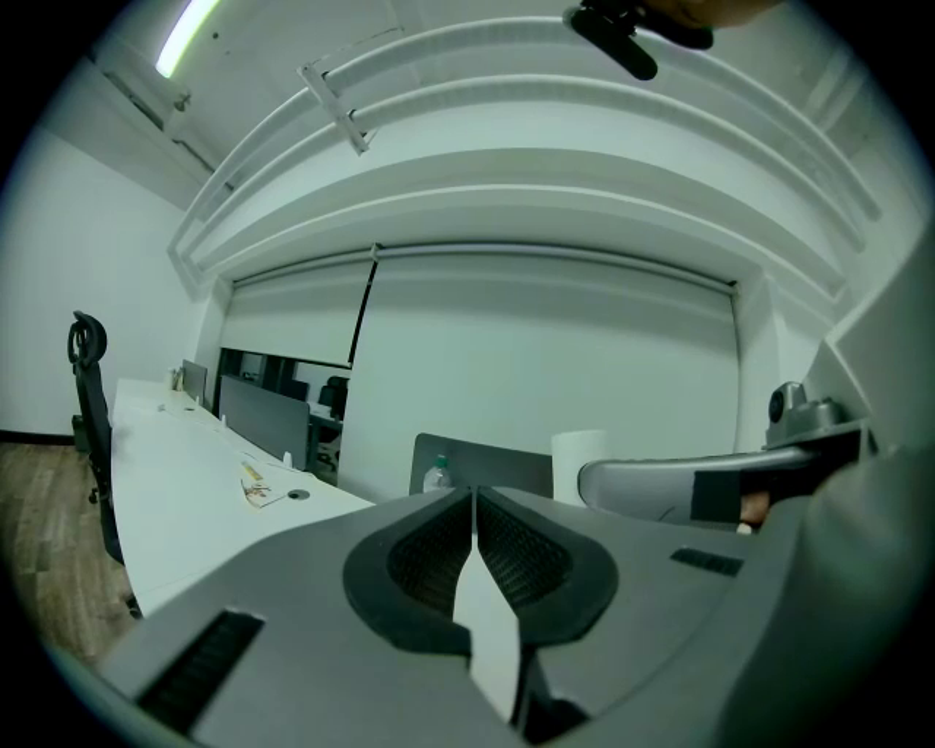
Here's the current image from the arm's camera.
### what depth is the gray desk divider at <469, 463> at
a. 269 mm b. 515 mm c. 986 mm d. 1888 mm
b. 515 mm

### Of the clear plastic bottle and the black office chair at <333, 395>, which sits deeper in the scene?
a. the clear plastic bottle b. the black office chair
b. the black office chair

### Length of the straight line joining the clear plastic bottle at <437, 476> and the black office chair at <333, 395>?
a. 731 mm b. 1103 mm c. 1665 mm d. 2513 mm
d. 2513 mm

